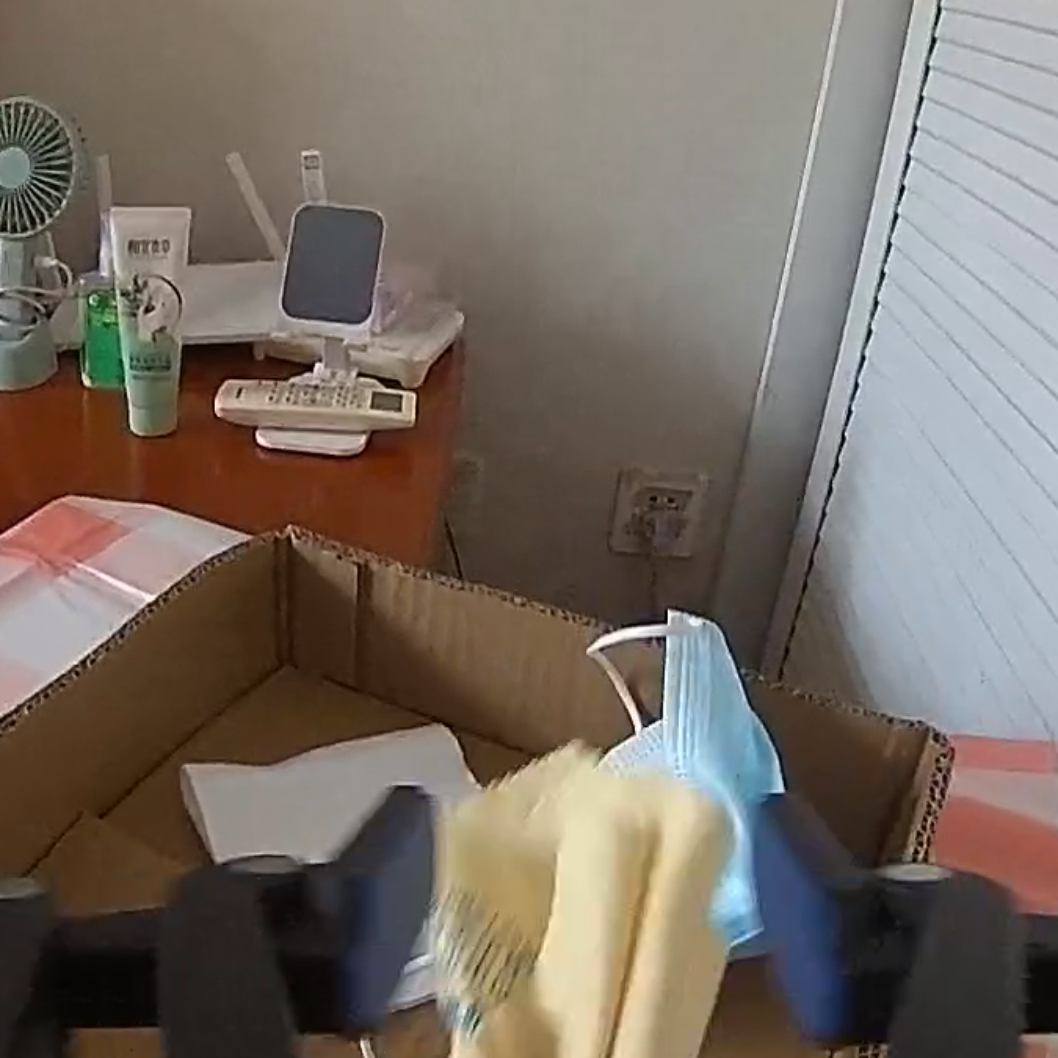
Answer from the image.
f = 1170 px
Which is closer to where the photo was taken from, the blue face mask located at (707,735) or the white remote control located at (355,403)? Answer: the blue face mask
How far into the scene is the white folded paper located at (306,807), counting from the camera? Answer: 35.9 cm
